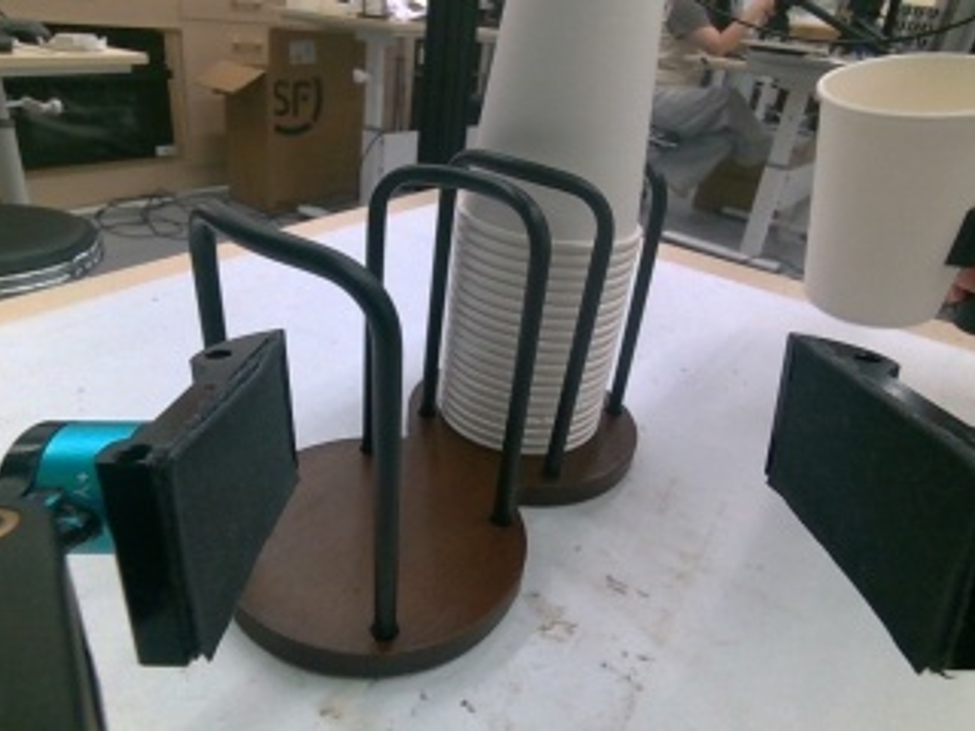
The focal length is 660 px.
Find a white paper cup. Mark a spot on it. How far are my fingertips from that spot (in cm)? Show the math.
Where the fingertips would meet: pixel (528, 409), depth ≈ 11.4 cm
White paper cup: pixel (927, 117), depth ≈ 22.0 cm
Forward = object depth - fingertip depth = 22.0 - 11.4 = 10.6 cm
Right of the fingertips ≈ 14.3 cm
Down from the fingertips ≈ -9.1 cm
Straight-line distance = √(forward² + right² + down²) = √(10.6² + 14.3² + (-9.1)²) = 20.0 cm
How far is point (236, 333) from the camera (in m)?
0.374
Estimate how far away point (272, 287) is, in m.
0.436
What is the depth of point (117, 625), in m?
0.201
